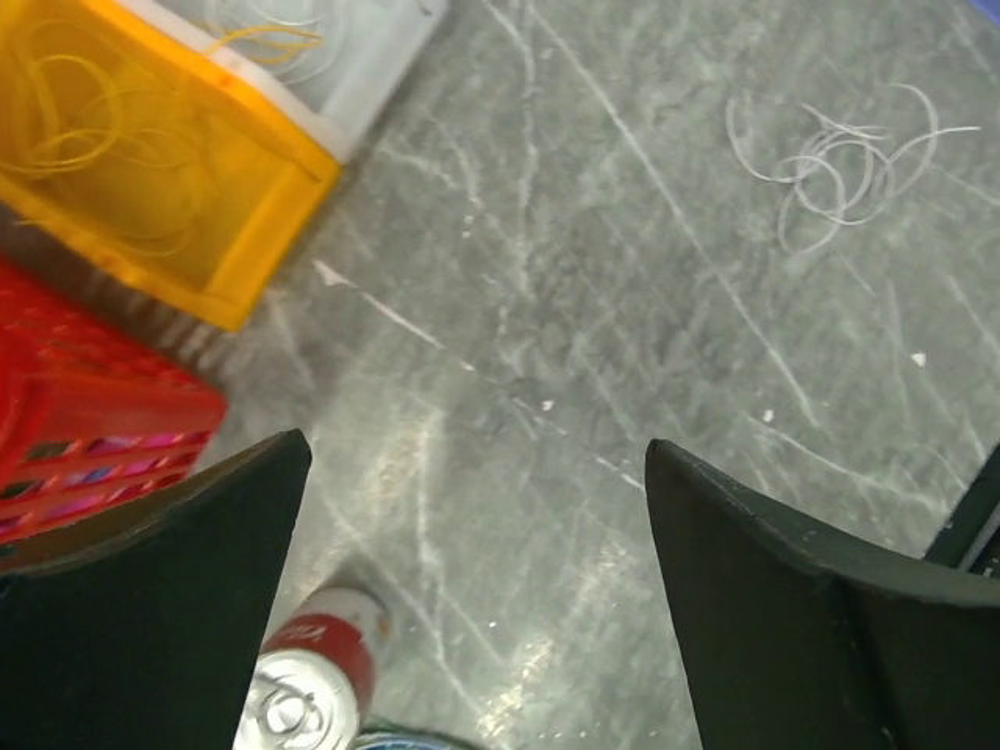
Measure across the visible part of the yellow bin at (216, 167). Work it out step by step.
True span ≈ 13.1 cm
Edge pixels: (72, 247), (204, 34)
Apparent span = √((204 - 72)² + (247 - 34)²) = 251 px
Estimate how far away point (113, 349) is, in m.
0.304
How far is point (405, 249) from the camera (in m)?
0.394
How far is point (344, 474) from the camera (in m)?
0.388
